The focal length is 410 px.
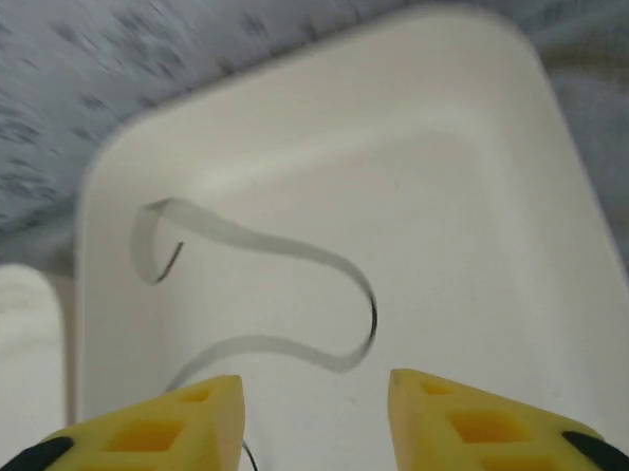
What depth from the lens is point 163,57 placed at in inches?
9.49

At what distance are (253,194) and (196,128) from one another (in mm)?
63

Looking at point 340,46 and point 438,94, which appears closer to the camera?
point 340,46

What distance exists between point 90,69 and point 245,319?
17.8 centimetres

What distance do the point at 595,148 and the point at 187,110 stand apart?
234 millimetres

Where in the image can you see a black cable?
(257, 239)

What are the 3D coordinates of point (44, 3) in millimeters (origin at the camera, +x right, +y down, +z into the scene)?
(-130, -112, 196)

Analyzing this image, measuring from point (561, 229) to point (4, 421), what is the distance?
1.323 feet

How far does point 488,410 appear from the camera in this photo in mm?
71

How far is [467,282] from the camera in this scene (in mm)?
235

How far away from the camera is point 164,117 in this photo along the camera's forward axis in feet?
0.782

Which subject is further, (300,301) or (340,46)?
(300,301)

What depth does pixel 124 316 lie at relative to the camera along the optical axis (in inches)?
9.71

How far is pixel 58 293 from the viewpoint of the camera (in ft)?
0.769

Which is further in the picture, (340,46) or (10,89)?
(10,89)

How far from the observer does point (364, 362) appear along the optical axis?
0.242 meters

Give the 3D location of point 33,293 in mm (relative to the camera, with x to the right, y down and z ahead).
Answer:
(-205, 42, 296)

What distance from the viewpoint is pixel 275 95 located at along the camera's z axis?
23.4 centimetres
